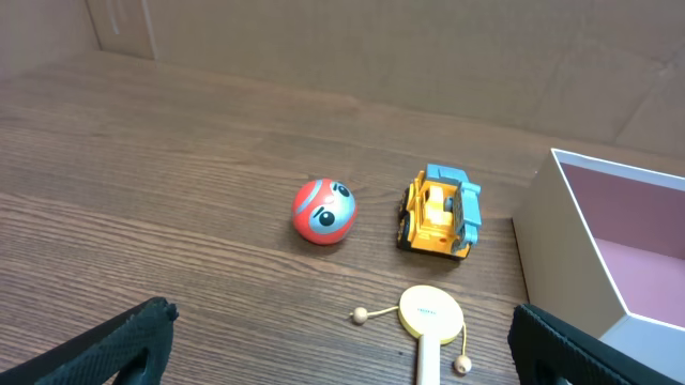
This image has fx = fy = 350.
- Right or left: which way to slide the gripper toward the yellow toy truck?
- right
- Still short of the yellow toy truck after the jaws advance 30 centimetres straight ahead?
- no
